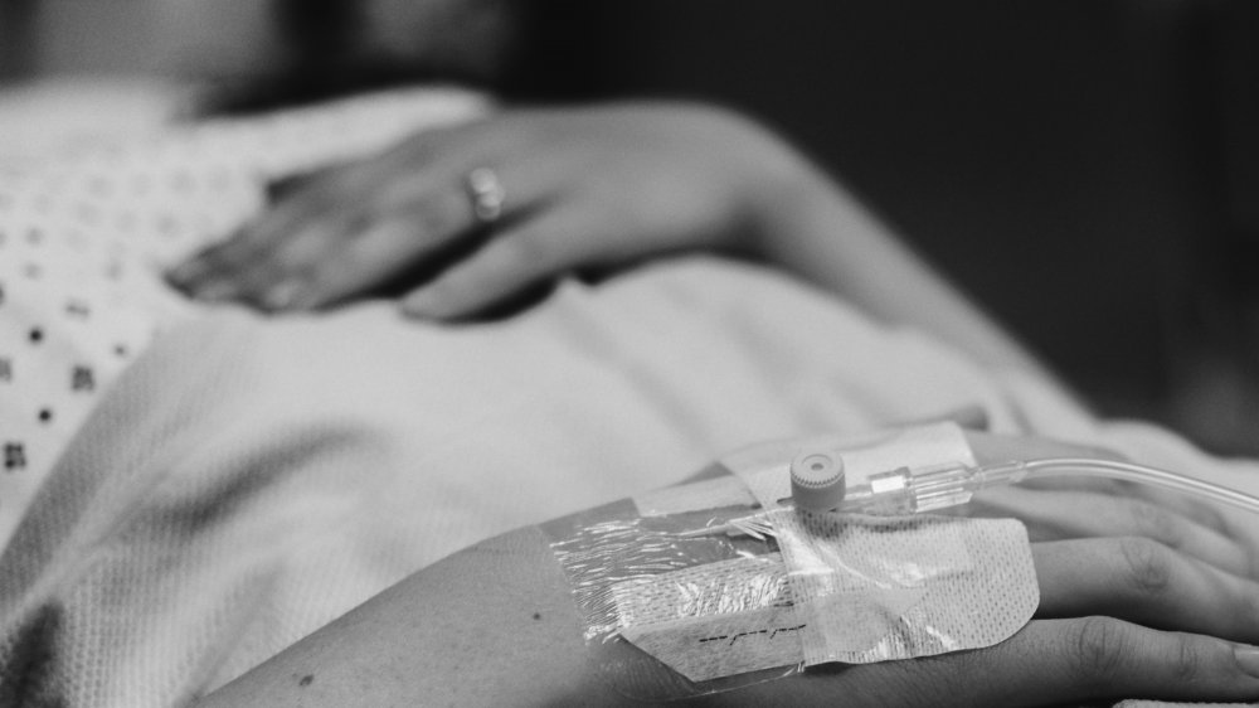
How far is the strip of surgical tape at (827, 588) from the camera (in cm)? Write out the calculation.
Opposite edges: (615, 612), (1034, 564)
Real size: about 6.6 cm
Apparent size = sqrt((1034 - 615)^2 + (612 - 564)^2) = 422 px
Focal length: about 2720 px
Distance = focal length * real size / apparent size = 2720 * 6.6 / 422 = 42.5 cm
